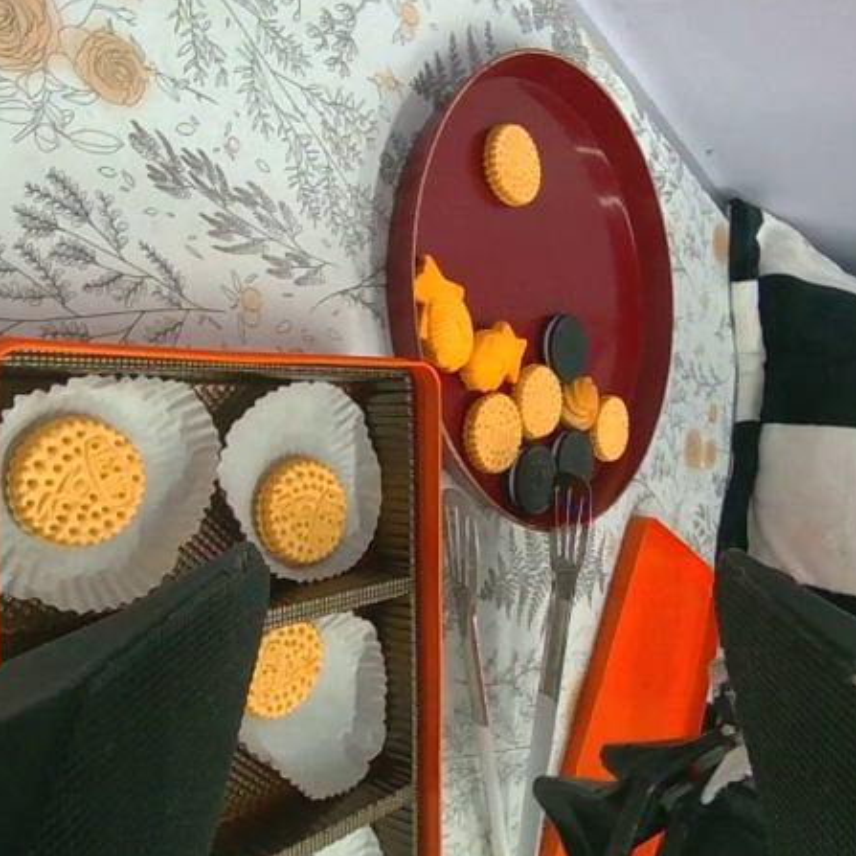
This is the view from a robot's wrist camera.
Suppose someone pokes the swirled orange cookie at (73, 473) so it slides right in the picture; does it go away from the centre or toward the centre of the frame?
toward the centre
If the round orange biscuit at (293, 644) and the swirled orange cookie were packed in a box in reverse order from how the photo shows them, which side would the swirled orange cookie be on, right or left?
right
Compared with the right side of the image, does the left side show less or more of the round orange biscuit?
more
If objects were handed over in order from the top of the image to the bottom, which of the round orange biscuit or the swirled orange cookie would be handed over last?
the round orange biscuit
